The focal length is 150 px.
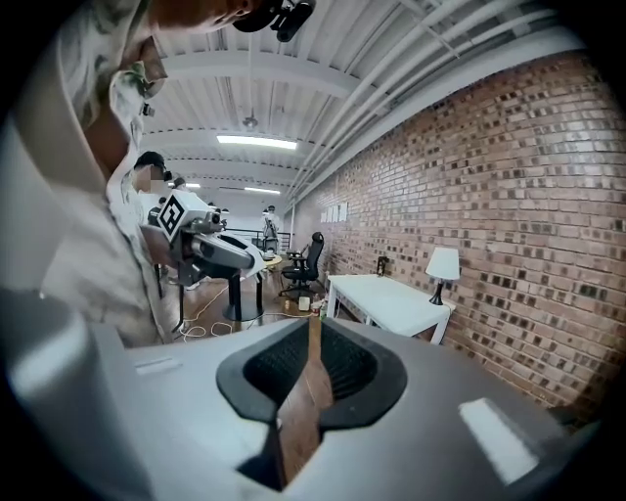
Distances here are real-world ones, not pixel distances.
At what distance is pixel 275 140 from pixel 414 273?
7.658 ft

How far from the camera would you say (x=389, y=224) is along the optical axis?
1.363 metres

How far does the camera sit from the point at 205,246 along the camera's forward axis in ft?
0.644

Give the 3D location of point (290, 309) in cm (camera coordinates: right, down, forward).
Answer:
(-34.7, 87.5, 200.2)

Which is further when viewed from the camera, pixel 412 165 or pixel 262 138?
pixel 262 138

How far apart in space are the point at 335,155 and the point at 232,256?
3.095 metres

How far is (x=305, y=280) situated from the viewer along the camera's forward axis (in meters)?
2.369

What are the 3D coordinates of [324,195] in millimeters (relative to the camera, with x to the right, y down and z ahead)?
(198, -1189, 3206)

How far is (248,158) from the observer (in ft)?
11.710

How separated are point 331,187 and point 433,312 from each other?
8.934 ft

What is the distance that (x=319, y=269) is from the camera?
3207mm

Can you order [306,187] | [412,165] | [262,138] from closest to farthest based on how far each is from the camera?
[412,165]
[262,138]
[306,187]

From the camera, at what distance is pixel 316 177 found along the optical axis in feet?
12.592

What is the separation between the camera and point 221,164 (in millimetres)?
3773

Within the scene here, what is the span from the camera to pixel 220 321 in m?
1.452

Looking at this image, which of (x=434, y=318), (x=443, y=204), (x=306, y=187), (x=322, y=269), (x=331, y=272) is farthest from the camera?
(x=306, y=187)

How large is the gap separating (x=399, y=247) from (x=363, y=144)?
155.9 cm

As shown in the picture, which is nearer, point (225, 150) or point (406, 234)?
point (406, 234)

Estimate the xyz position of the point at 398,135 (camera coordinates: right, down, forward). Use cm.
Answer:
(85.4, -115.9, 118.5)

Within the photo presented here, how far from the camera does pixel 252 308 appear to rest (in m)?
1.871

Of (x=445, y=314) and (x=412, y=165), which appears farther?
(x=412, y=165)

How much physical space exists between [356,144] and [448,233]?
189.7 cm

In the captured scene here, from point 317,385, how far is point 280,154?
4.292 metres
